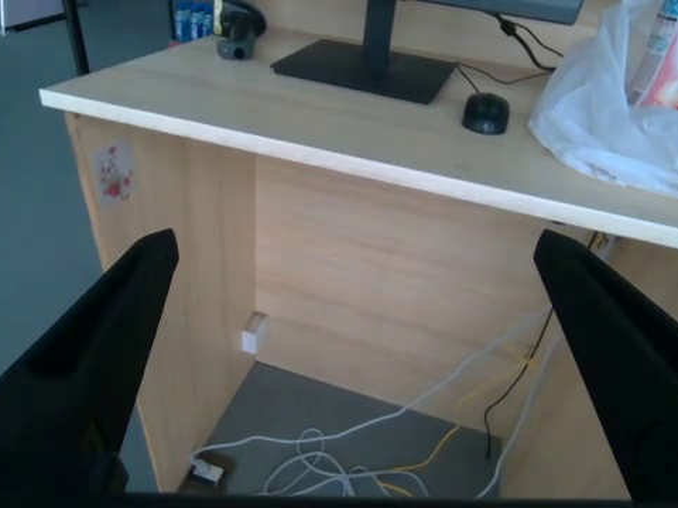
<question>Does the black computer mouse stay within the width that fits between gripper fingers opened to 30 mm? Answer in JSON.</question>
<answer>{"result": false}</answer>
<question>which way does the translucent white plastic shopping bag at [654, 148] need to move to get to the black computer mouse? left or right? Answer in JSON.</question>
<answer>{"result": "left"}</answer>
